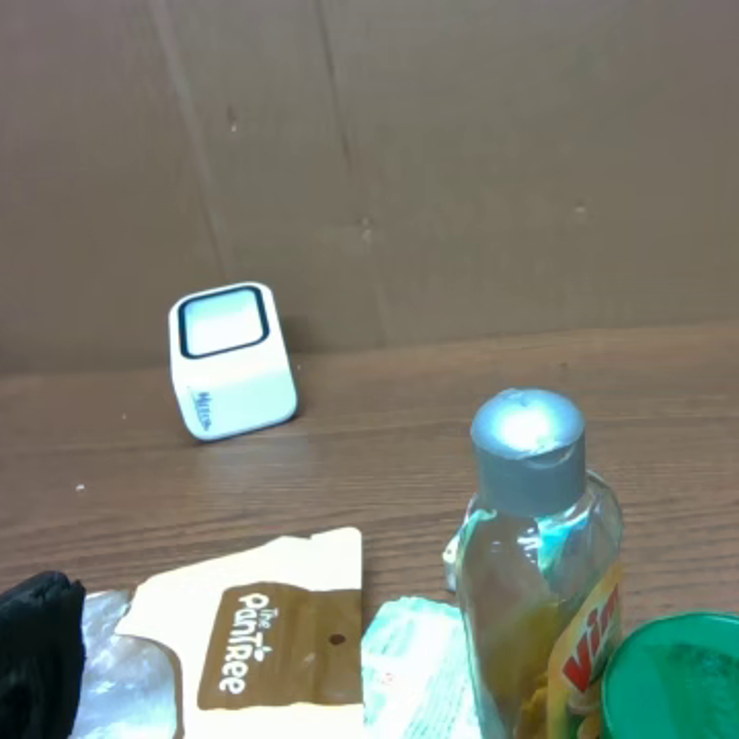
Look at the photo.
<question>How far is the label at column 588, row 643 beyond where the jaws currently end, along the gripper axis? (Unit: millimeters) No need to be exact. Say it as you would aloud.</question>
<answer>seventy-three millimetres</answer>
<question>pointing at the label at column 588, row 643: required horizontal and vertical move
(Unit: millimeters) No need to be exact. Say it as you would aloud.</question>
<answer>forty-five millimetres to the right, eighty-five millimetres down</answer>
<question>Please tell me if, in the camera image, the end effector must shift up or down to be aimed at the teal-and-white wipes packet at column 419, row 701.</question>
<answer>down</answer>
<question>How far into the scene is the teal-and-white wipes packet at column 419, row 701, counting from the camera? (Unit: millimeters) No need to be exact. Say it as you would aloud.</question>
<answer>two hundred sixty-four millimetres</answer>
